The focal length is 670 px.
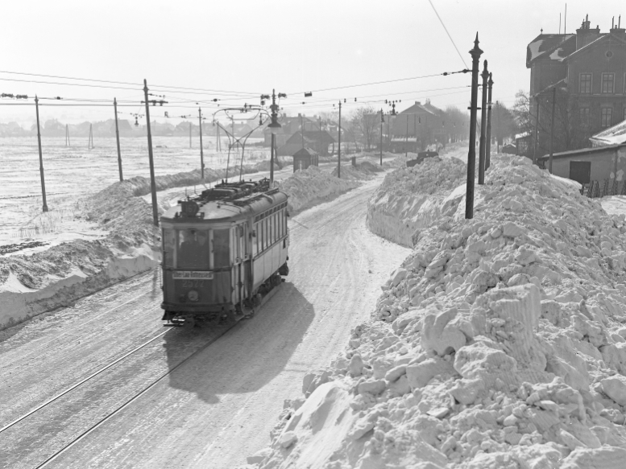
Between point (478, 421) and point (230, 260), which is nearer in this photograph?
point (478, 421)

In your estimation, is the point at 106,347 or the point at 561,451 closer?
the point at 561,451

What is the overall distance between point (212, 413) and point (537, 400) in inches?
234

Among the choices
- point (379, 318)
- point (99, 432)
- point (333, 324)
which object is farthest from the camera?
point (333, 324)

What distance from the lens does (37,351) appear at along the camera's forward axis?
14.8 meters

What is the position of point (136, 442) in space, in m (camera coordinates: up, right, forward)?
(-3.24, -2.75, 10.55)

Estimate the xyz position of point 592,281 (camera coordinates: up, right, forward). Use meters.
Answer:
(-0.91, 5.47, 13.10)

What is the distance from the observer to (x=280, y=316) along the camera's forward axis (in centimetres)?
1789

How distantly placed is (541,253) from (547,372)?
527 centimetres

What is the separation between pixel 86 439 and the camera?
10597mm

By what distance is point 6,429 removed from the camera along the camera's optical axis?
430 inches

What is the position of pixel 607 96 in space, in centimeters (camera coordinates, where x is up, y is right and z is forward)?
(1167, 2498, 5669)

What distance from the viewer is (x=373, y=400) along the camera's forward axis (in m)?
8.66

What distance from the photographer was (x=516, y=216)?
1645cm

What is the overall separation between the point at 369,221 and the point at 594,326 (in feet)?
76.6

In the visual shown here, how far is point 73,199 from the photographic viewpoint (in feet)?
161

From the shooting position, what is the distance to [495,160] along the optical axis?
108ft

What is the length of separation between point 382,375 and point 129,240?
55.8 feet

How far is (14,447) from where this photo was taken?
1034 centimetres

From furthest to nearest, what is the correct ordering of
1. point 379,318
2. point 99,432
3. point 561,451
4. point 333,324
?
point 333,324, point 379,318, point 99,432, point 561,451

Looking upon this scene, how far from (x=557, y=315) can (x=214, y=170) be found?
59.4 m

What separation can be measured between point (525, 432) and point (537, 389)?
0.67 metres

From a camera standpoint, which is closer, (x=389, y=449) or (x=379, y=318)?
(x=389, y=449)
